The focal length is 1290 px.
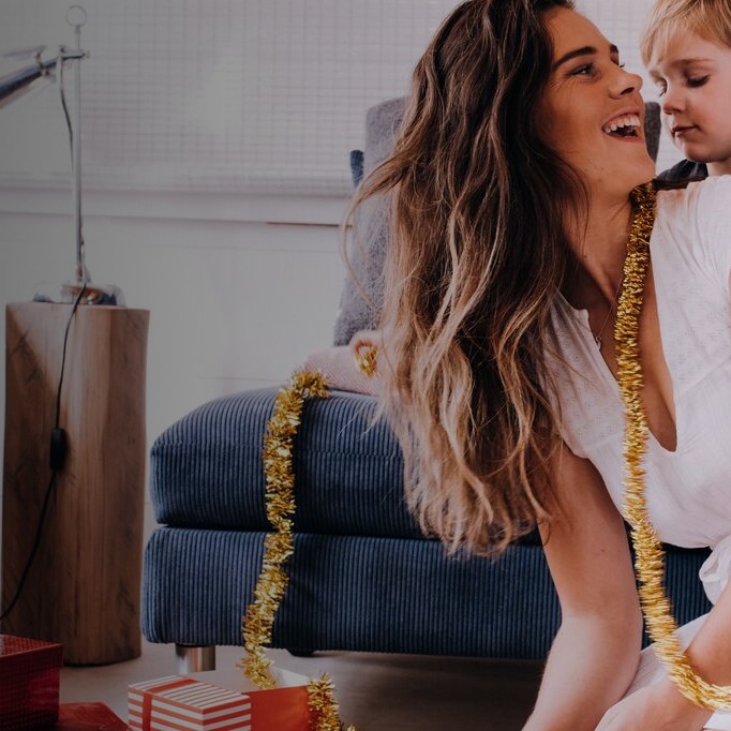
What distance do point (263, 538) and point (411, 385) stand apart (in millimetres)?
445

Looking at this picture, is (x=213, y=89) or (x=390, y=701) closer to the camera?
(x=390, y=701)

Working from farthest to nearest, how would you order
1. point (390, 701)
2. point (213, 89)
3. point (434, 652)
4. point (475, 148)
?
point (213, 89), point (390, 701), point (434, 652), point (475, 148)

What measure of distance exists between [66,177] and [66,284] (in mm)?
508

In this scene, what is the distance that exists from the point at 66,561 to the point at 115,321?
1.43 feet

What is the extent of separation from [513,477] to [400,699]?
85cm

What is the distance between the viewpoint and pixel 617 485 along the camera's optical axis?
138 centimetres

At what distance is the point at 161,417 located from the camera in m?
2.81

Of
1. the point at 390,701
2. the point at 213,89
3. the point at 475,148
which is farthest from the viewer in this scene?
the point at 213,89

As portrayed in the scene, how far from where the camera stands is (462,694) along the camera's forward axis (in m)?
2.16

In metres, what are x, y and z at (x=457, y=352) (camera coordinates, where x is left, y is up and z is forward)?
(-0.09, 0.01, 1.32)

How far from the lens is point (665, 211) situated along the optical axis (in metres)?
1.35

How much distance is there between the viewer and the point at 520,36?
1275 millimetres

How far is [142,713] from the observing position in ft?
5.10

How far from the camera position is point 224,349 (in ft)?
9.19

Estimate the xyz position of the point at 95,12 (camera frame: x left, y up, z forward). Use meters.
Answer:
(0.58, 0.76, 2.76)

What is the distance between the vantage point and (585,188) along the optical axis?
51.9 inches

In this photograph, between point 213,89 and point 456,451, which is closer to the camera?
point 456,451

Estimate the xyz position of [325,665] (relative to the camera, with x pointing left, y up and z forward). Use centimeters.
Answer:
(7, -54, 234)

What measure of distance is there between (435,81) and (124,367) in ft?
3.79

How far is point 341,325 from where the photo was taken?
6.90ft

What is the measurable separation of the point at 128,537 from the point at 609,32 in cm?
142

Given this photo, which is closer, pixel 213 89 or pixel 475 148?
pixel 475 148
